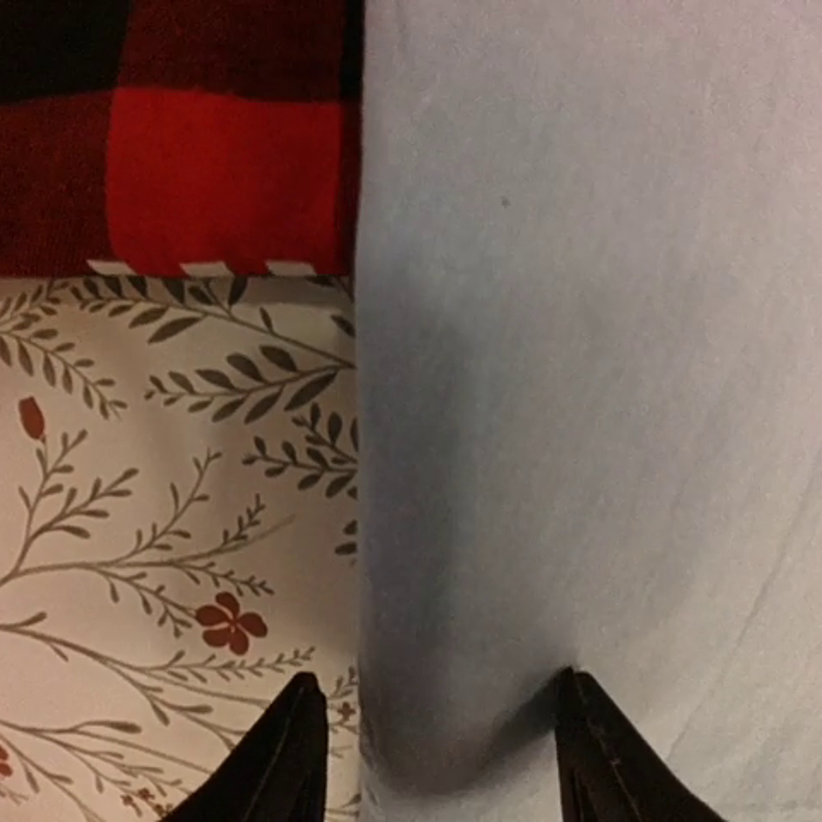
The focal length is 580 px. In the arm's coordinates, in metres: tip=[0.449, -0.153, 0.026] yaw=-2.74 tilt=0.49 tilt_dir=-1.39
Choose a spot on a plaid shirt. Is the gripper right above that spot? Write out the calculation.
Plaid shirt: at (83, 136)
Spot straight below the gripper: (434, 662)
Offset right in the image ≈ -0.060 m
Offset up in the image ≈ 0.094 m
Image right, in the arm's axes = (cos(yaw), sin(yaw)) = (cos(-2.74), sin(-2.74)) = (-0.920, -0.391)
Image up, in the arm's axes = (-sin(yaw), cos(yaw)) = (0.391, -0.920)
Move = offset right × image right + offset up × image up = -0.060 × (-0.920, -0.391) + 0.094 × (0.391, -0.920) = (0.092, -0.063) m
New position = tip + move = (0.449, -0.153) + (0.092, -0.063) = (0.541, -0.216) m
Distance to move = √(0.092² + (-0.063)²) = 0.112 m
Lined up (within 0.02 m)? 0.112 ≥ 0.02, so no
